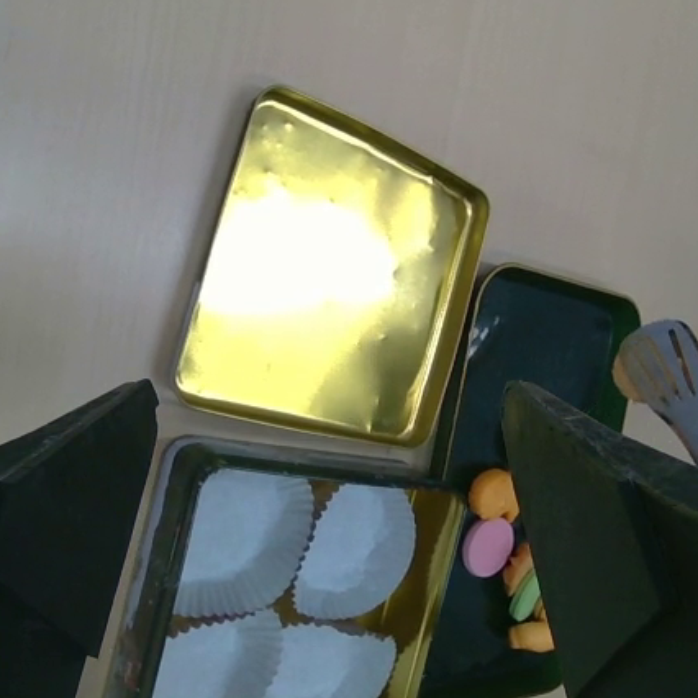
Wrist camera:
Query: Would the claim 'the pink cookie sits to the left of the paper cup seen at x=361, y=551 from the camera's view' be a mistake?
Result: yes
Query: A cursor meant for the pink cookie was placed on the paper cup by mistake. Which direction, as seen in this photo, corrects it: right or left?
Result: right
